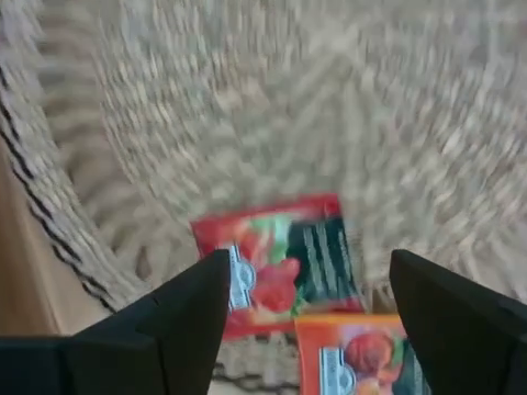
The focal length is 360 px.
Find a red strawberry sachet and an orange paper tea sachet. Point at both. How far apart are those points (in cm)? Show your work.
Red strawberry sachet: pixel (283, 239), depth: about 18.3 cm
Orange paper tea sachet: pixel (357, 354), depth: about 17.8 cm
Difference across the image: about 6.8 cm
Depth difference = 18.3 - 17.8 = 0.5 cm
Distance = sqrt(difference across the image^2 + depth difference^2) = sqrt(6.8^2 + 0.5^2) = 6.8 cm
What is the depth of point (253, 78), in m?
0.185
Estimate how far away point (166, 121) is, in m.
0.192
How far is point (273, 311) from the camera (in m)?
0.184
